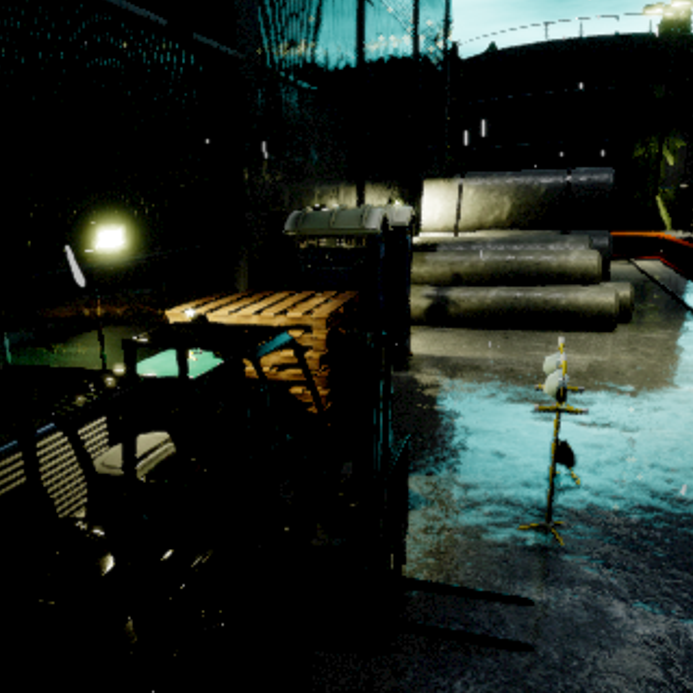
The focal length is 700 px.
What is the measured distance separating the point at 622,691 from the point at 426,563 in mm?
1990

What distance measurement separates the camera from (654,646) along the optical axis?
5094 millimetres

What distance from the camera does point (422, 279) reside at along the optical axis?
18.0 metres

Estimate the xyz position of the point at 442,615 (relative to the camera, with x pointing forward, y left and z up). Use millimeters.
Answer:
(5403, -729, -2155)

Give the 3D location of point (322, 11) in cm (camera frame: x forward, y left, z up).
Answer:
(1474, 60, 660)

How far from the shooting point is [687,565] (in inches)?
246

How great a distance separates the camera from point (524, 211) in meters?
22.3

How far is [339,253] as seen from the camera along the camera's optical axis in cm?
1136

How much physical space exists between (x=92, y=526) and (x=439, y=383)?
913 centimetres

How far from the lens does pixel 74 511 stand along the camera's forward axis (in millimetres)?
6925

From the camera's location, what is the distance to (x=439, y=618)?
537 cm

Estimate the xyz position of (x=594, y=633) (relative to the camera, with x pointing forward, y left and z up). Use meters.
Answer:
(5.23, -1.83, -2.18)

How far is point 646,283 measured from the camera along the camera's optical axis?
2513cm

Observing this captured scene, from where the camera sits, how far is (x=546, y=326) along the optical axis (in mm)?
17033

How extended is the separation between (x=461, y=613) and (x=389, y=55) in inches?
748

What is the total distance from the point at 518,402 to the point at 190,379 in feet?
21.6

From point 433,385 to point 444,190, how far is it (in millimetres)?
12048

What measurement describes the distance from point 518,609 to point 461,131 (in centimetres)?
5250
